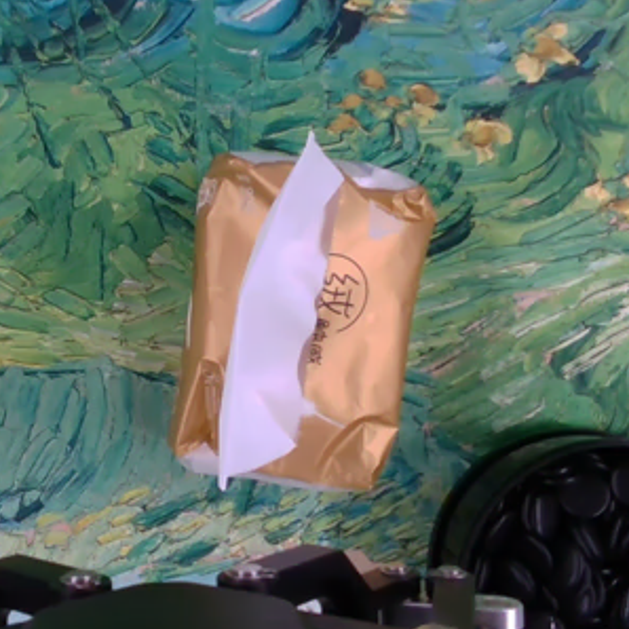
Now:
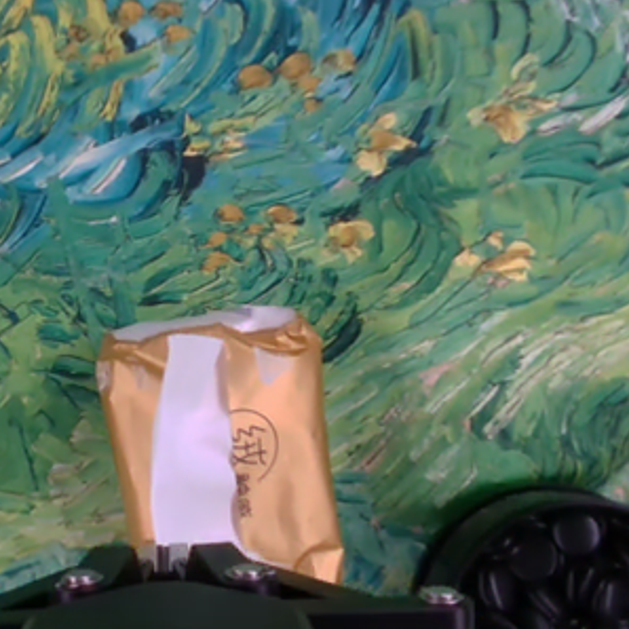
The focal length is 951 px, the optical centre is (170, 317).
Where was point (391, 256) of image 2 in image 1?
[522, 168]
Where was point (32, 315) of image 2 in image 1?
[146, 125]
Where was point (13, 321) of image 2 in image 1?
[125, 126]
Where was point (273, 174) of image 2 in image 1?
[427, 51]
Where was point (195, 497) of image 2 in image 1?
[273, 324]
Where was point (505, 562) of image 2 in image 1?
[556, 490]
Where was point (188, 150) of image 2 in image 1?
[349, 4]
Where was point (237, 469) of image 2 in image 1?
[320, 312]
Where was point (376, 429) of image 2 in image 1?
[455, 337]
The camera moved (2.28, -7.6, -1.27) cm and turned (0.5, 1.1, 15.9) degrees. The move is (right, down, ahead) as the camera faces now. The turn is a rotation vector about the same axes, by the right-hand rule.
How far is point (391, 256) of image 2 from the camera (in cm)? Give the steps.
In image 1: (522, 168)
Lens distortion: small
Corrected for the turn = (522, 168) rotated by (-0.5, -1.1, -15.9) degrees = (448, 90)
Parallax in y = 90 − 256 = -166 px
Pixels from centre = 90 − 317 = -227 px
Depth = (focal length × move down − pixels from centre × move ahead) ÷ parallax = (951 × (-7.6) − (-227) × (-1.27)) ÷ (-166) = (-7227.6 − 288.29) ÷ (-166) = -7515.89 ÷ (-166) = 45.3 cm
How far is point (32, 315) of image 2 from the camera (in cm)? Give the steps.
In image 1: (146, 125)
Lens distortion: small
Corrected for the turn = (146, 125) rotated by (-0.5, -1.1, -15.9) degrees = (77, 150)
Parallax in y = 150 − 315 = -165 px
Pixels from centre = 150 − 317 = -167 px
Depth = (focal length × move down − pixels from centre × move ahead) ÷ parallax = (951 × (-7.6) − (-167) × (-1.27)) ÷ (-165) = (-7227.6 − 212.09) ÷ (-165) = -7439.69 ÷ (-165) = 45.1 cm
